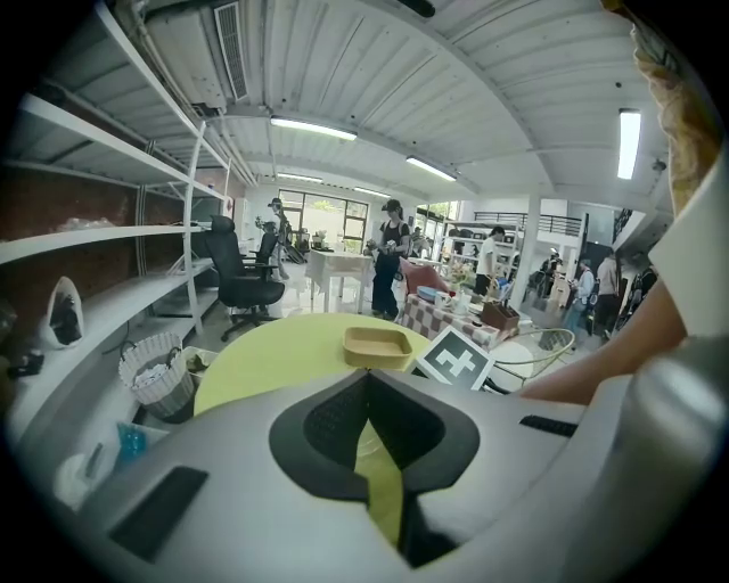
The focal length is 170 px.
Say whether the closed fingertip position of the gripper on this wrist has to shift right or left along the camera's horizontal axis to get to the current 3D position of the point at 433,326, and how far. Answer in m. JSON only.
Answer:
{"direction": "right", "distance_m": 0.415}

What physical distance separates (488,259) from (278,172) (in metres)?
5.558

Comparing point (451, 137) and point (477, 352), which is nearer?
point (477, 352)

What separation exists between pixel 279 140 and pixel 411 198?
412.6 cm

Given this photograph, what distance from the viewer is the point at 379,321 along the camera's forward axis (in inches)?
24.52

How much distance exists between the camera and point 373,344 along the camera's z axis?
1.536ft

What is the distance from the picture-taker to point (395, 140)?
2.616 m

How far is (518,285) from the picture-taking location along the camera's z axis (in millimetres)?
3121

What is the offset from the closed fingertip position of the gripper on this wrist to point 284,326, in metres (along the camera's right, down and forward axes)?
(-0.262, 0.067, 0.387)

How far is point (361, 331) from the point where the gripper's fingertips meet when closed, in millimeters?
370

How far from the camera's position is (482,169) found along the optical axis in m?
2.838

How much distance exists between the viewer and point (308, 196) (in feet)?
15.852

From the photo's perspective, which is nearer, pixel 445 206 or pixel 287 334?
pixel 287 334

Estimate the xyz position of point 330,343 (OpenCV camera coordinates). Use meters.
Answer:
(-0.099, 0.156, 0.460)

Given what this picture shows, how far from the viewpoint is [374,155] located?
10.899ft

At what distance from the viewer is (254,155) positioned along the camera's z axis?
3223mm

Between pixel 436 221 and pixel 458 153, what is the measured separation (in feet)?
8.852

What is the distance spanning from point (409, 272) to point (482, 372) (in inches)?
63.01

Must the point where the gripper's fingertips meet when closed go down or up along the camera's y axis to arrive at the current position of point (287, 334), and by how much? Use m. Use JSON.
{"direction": "down", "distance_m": 0.082}

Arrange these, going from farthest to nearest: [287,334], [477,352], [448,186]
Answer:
1. [448,186]
2. [287,334]
3. [477,352]

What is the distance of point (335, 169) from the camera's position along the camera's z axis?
4.132 m

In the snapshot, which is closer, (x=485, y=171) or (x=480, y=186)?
(x=485, y=171)

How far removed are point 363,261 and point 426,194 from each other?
4.536m

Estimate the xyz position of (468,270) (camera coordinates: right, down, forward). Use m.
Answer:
(0.694, -0.116, 1.063)

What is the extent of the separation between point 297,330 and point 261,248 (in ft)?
7.553

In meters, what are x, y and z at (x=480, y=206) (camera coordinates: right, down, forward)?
(4.126, -2.941, 5.243)

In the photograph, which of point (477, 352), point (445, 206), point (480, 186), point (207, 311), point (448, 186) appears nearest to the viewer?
point (477, 352)
